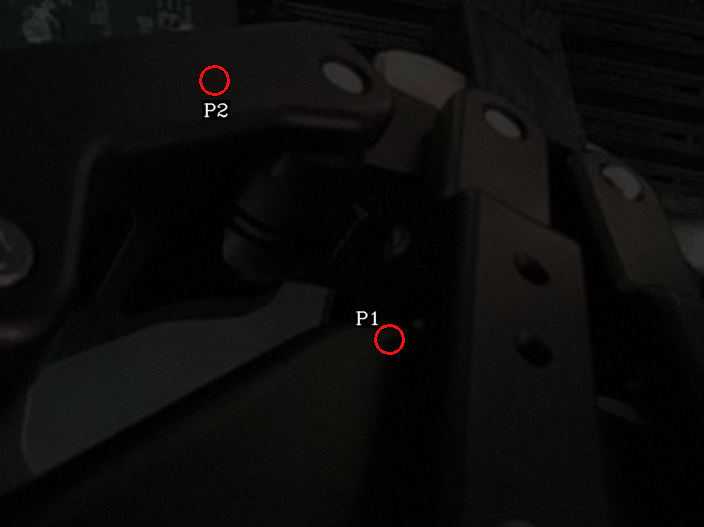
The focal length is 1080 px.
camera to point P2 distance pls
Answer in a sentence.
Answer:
Measured from the camera, point P2 is 102 mm away.
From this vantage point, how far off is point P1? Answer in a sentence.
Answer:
Point P1 lies at roughly 90 mm from the camera.
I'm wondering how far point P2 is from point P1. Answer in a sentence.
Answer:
The vector from point P1 to point P2 has a length of 31 mm.
